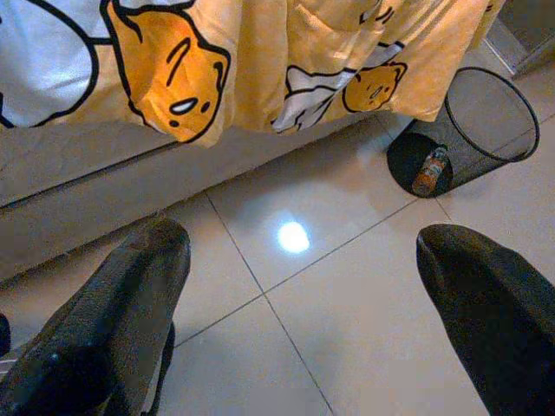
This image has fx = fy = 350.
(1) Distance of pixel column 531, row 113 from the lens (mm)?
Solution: 758 mm
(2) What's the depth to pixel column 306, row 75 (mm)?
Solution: 449 mm
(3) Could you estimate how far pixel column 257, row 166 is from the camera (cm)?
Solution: 82.1 cm
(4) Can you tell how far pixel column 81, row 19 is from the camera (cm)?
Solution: 27.4 cm
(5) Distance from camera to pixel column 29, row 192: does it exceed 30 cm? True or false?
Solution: true
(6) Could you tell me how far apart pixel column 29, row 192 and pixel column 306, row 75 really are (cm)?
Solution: 38.0 cm
